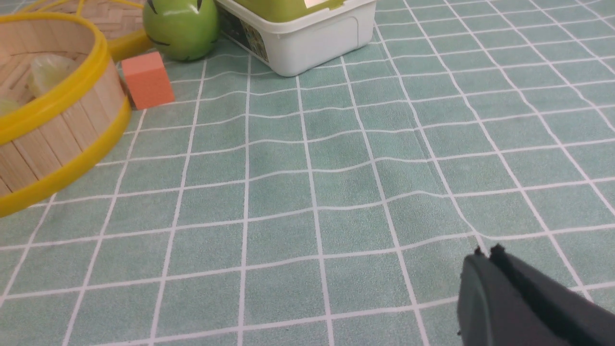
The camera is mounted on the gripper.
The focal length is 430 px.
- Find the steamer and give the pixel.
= (48, 139)
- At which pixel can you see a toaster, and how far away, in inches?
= can't see any toaster
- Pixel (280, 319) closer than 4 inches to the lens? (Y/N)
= N
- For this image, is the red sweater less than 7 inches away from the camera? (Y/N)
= not visible
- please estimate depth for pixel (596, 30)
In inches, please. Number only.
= 17.6
